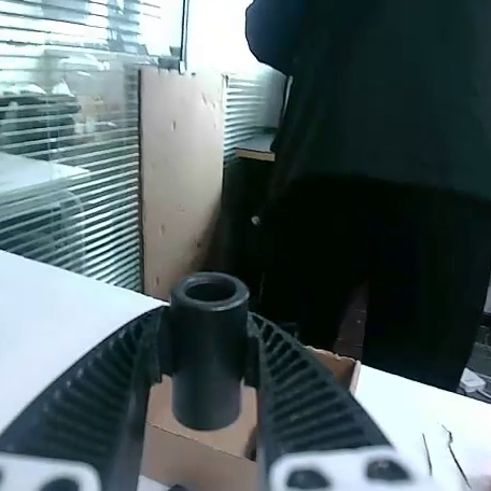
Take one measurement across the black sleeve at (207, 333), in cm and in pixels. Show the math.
Physical size ≈ 4.6 cm
Opposite edges: (201, 430), (212, 273)
Size in pixels = √((212 - 201)² + (430 - 273)²) = 157 px
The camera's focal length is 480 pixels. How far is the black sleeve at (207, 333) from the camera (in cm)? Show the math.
Depth = focal length · physical size / size in pixels = 480 · 4.6 / 157 = 14.1 cm
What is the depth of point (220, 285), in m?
0.14
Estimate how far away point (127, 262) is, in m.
1.24
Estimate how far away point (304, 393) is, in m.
0.10
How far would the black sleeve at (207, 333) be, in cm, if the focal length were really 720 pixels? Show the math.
Depth = focal length · physical size / size in pixels = 720 · 4.6 / 157 = 21.1 cm
